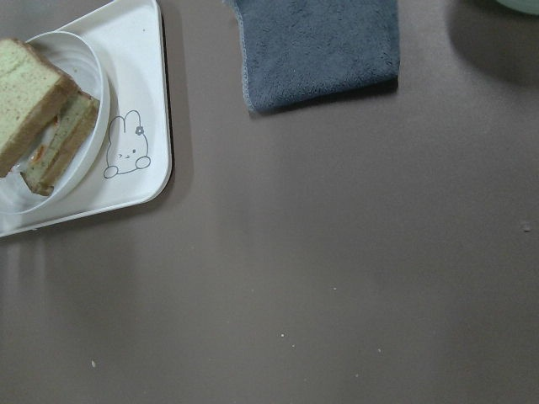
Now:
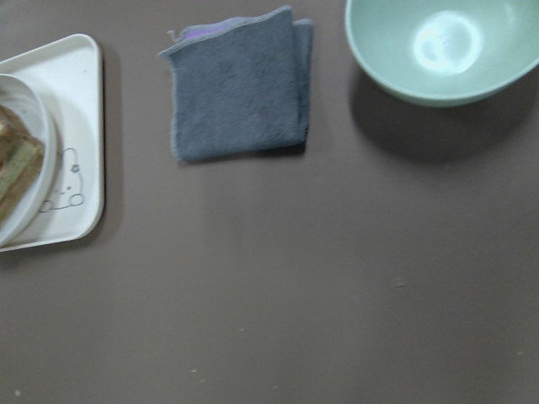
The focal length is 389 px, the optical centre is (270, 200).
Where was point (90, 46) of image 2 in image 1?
[149, 4]
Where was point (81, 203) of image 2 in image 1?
[147, 165]
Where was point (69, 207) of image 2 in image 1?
[136, 170]
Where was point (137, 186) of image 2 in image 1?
[207, 143]
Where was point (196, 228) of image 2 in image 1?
[274, 183]
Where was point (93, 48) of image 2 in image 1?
[152, 5]
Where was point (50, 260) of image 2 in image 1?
[119, 227]
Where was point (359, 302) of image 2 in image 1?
[473, 251]
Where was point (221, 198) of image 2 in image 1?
[301, 148]
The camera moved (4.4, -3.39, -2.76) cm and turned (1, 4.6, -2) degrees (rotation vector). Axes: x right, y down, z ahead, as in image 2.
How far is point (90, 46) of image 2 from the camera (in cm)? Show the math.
Same point in image 1: (149, 4)
Lens distortion: small
Without the rotation = (149, 4) rotated by (-1, -4.6, 2) degrees = (122, 2)
Disparity in y = 2 - 46 = -44 px
Pixels from centre = 2 - 200 = -198 px
Depth = (focal length * move down - pixels from centre * move ahead) / disparity = (389 * (-3.39) - (-198) * (-2.76)) / (-44) = (-1318.71 - 546.48) / (-44) = -1865.19 / (-44) = 42.4 cm
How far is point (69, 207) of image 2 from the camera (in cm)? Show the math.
Same point in image 1: (136, 170)
Lens distortion: small
Without the rotation = (136, 170) rotated by (-1, -4.6, 2) degrees = (101, 171)
Disparity in y = 171 - 207 = -36 px
Pixels from centre = 171 - 200 = -29 px
Depth = (focal length * move down - pixels from centre * move ahead) / disparity = (389 * (-3.39) - (-29) * (-2.76)) / (-36) = (-1318.71 - 80.04) / (-36) = -1398.75 / (-36) = 38.9 cm
